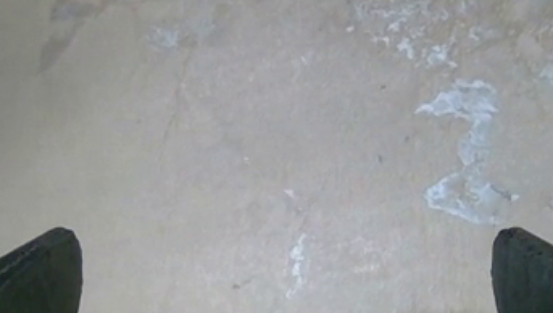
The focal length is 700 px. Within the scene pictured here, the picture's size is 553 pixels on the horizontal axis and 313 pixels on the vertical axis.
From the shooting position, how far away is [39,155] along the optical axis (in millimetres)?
398

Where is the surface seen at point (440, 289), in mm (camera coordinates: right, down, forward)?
(68, 55, 287)

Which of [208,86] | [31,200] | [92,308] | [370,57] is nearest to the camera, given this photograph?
[370,57]

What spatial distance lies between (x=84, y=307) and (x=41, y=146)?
9.4 centimetres

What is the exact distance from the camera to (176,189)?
35.3cm

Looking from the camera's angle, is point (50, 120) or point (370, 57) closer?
point (370, 57)

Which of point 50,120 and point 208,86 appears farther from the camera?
point 50,120

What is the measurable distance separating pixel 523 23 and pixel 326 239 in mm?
123

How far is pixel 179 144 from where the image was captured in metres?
0.353

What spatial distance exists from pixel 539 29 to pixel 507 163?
54 mm

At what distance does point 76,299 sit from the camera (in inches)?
5.82

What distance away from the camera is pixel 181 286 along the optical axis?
0.348 metres

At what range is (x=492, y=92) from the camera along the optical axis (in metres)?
0.282

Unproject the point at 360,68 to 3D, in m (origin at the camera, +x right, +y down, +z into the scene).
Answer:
(0.037, -0.039, 0.310)

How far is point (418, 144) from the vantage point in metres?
0.295

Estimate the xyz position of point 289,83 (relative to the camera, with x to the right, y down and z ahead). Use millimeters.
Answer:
(6, -34, 326)

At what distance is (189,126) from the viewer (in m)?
0.351

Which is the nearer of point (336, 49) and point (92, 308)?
point (336, 49)

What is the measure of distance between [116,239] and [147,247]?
0.020 meters

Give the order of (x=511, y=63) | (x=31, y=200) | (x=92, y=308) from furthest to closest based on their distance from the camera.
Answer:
(x=31, y=200), (x=92, y=308), (x=511, y=63)

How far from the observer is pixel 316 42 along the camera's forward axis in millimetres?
320

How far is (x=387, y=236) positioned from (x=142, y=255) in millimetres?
132

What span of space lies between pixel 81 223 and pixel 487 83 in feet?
0.737
